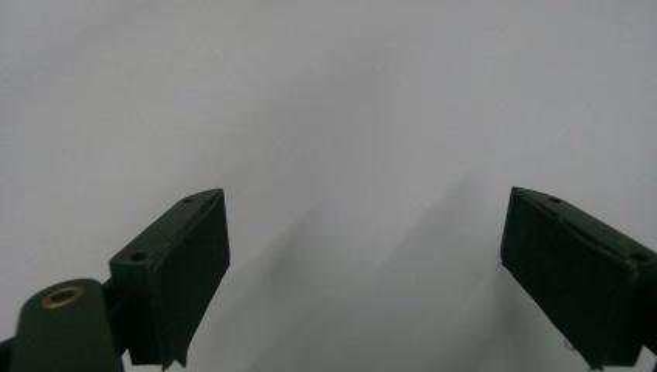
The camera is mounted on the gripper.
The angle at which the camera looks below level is 66°.
